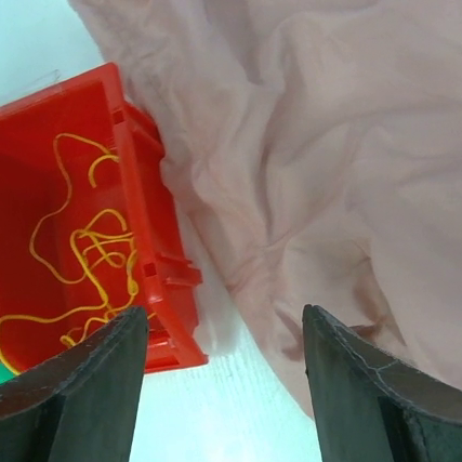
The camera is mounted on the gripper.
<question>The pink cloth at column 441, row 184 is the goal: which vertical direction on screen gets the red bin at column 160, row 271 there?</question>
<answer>up</answer>
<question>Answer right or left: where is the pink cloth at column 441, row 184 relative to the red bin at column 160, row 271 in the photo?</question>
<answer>right</answer>
